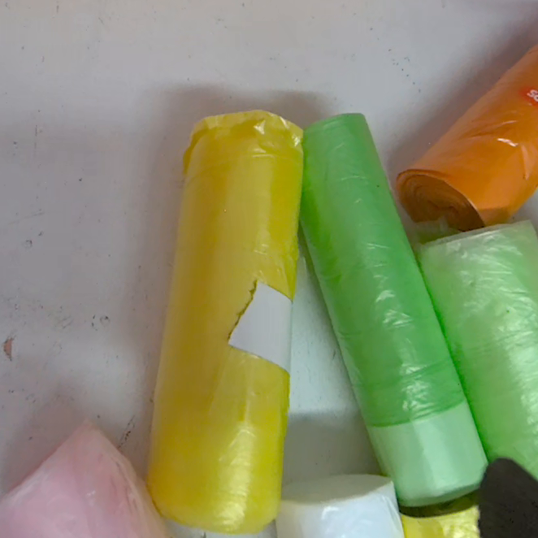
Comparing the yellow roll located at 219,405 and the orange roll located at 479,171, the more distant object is the orange roll.
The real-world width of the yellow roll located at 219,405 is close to 4.5cm.
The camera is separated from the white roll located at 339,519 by 18.9cm.
